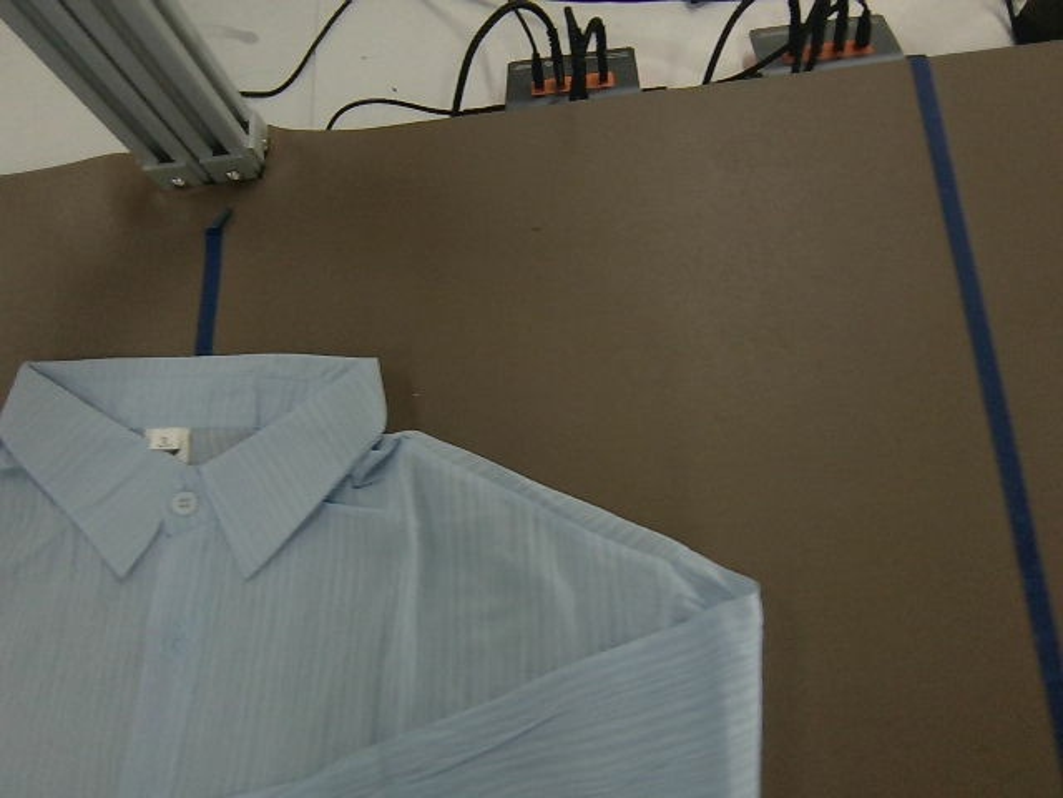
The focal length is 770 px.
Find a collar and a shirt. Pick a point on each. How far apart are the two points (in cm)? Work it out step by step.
Collar: pixel (311, 408), depth: about 40.1 cm
Shirt: pixel (319, 607), depth: about 36.9 cm
Difference across the image: about 9.6 cm
Depth difference = 40.1 - 36.9 = 3.2 cm
Straight-line distance = sqrt(difference across the image^2 + depth difference^2) = sqrt(9.6^2 + 3.2^2) = 10.1 cm
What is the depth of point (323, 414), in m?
0.399
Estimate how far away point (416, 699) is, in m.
0.351
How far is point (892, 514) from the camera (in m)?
0.353
